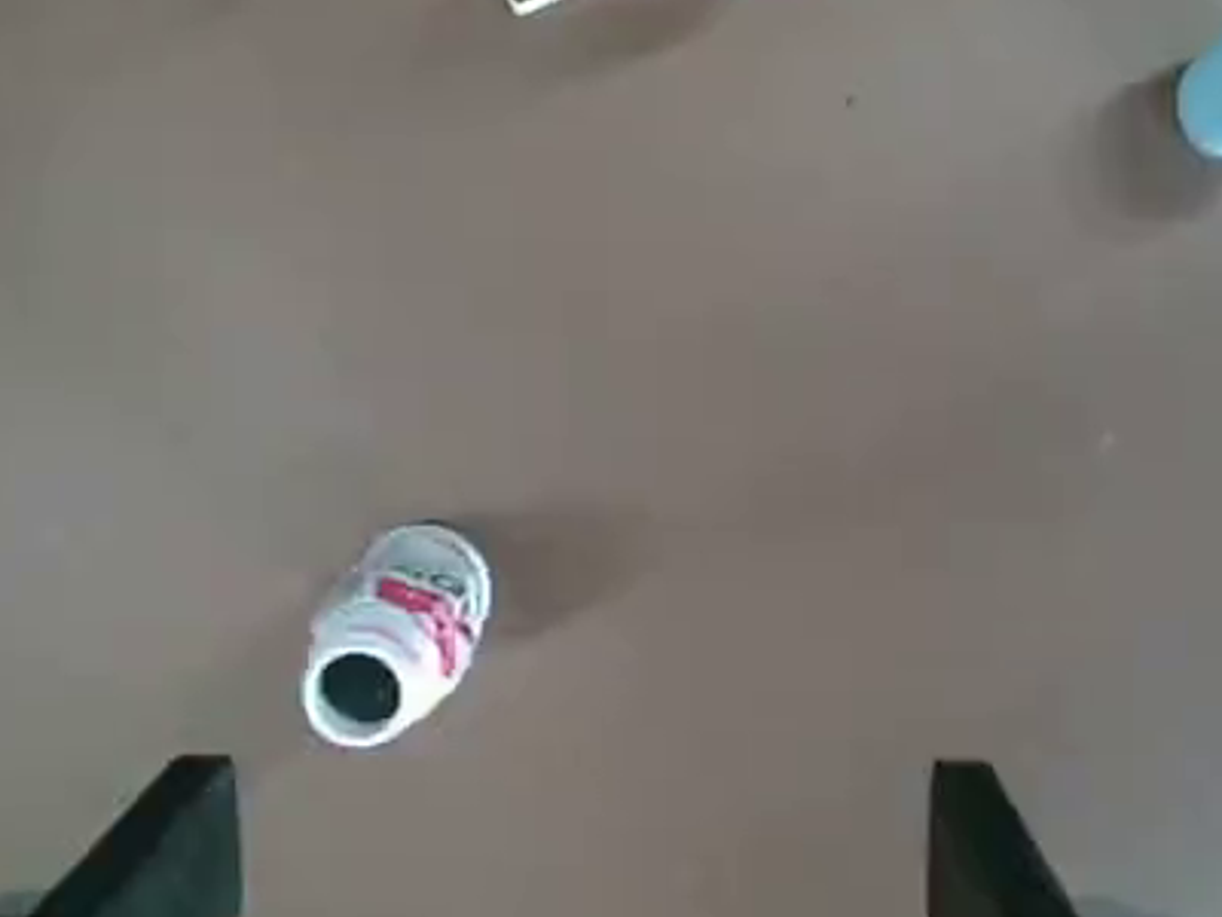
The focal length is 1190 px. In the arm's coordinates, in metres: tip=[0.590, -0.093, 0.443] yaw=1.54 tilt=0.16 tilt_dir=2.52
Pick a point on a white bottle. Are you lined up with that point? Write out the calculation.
White bottle: at (395, 634)
Where the gripper would land: (578, 497)
Error right in the image ≈ -0.065 m
Error up in the image ≈ -0.032 m
Image right, in the arm's axes = (cos(yaw), sin(yaw)) = (cos(1.54), sin(1.54)) = (0.031, 1.000)
Image up, in the arm's axes = (-sin(yaw), cos(yaw)) = (-1.000, 0.031)
Move = error right × image right + error up × image up = -0.065 × (0.031, 1.000) + (-0.032) × (-1.000, 0.031) = (0.030, -0.066) m
Goal = tip + move = (0.590, -0.093) + (0.030, -0.066) = (0.620, -0.159) m
Distance to move = √(0.030² + (-0.066)²) = 0.072 m
Lined up (within 0.02 m)? 0.072 ≥ 0.02, so no
